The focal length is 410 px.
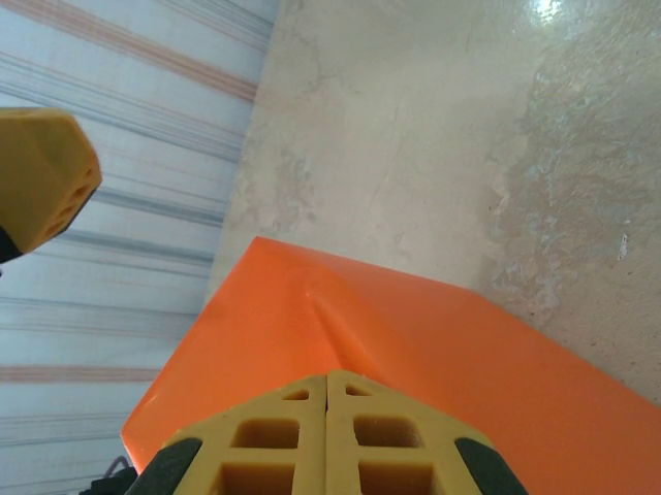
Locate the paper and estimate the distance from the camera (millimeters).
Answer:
[414,340], 133 millimeters

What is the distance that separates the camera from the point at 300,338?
0.13m

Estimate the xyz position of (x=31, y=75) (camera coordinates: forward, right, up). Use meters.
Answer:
(0.538, -0.395, 0.226)

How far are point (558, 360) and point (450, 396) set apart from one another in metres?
0.10

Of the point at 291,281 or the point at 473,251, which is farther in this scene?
the point at 473,251

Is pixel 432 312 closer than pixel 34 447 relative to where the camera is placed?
Yes

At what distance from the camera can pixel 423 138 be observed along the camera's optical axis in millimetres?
313

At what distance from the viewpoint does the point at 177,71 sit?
624 millimetres

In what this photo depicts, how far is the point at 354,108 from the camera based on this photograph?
1.316 ft

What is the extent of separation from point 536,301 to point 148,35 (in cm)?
63.1

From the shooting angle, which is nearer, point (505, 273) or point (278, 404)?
point (278, 404)

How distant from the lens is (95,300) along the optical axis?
64.5 cm

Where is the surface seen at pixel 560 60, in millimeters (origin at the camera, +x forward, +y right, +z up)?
(231, 133, 106)

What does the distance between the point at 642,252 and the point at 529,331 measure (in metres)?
0.06

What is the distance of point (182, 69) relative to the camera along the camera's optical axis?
627 millimetres

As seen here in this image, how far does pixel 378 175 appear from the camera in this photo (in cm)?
35.1

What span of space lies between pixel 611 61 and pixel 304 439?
24.3 cm

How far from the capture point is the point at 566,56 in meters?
0.23
